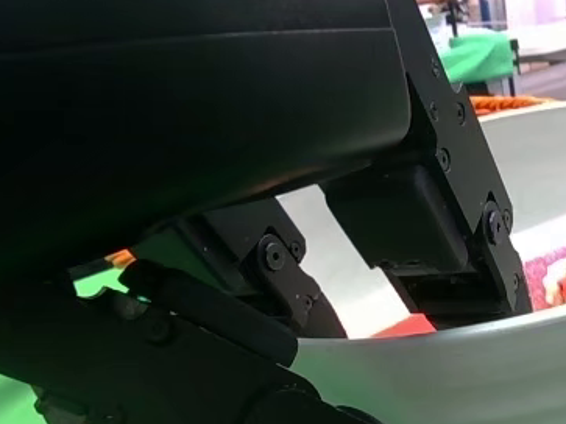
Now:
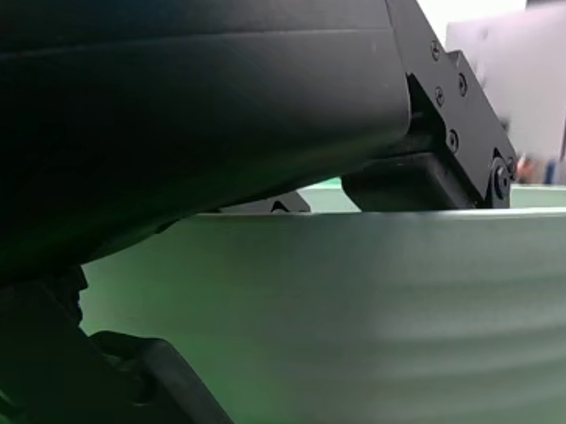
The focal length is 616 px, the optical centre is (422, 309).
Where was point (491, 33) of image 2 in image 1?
out of view
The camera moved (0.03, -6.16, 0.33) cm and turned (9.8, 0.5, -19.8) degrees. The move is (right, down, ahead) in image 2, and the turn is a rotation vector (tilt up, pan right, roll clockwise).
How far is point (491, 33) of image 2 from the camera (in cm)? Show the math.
Match in image 1: out of view, so can't triangulate
Estimated depth ~ 149.6 cm
